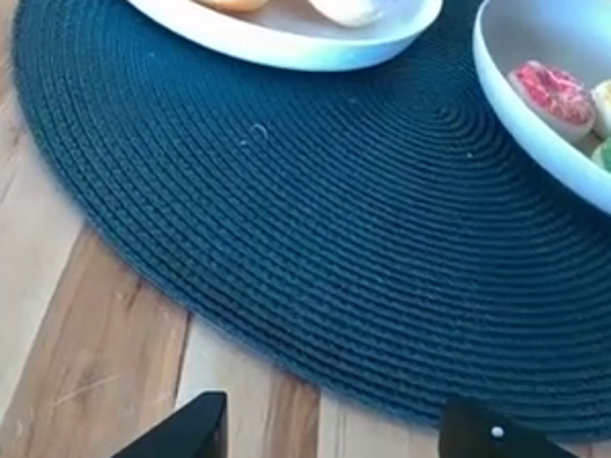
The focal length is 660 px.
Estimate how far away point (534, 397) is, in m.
0.234
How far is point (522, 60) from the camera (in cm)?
37.7
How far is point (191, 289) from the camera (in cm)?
22.1
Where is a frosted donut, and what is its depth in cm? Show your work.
Location: (550, 90)
Edge pixels: (523, 63), (590, 130)
Size in the image = √((590 - 523)² + (130 - 63)²) = 95 px
Physical size ≈ 4.9 cm
Distance = focal length · physical size / size in the image = 660 · 4.9 / 95 = 34.0 cm
